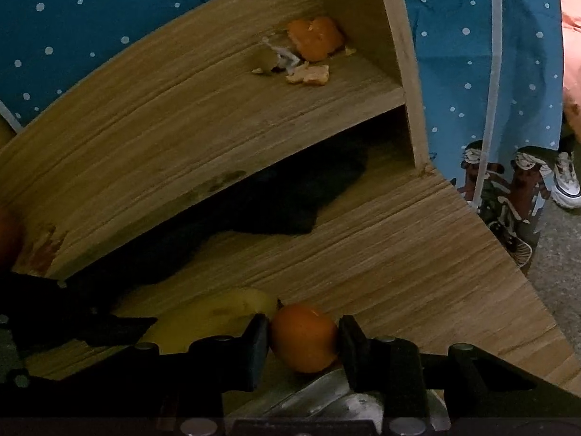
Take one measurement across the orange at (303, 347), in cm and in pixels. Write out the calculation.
Actual size: about 2.9 cm
Edges: (303, 304), (304, 373)
Apparent size = sqrt((304 - 303)^2 + (373 - 304)^2) = 69 px
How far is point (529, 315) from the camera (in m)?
0.156
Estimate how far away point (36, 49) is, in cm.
18.6
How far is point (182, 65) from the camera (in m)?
0.236
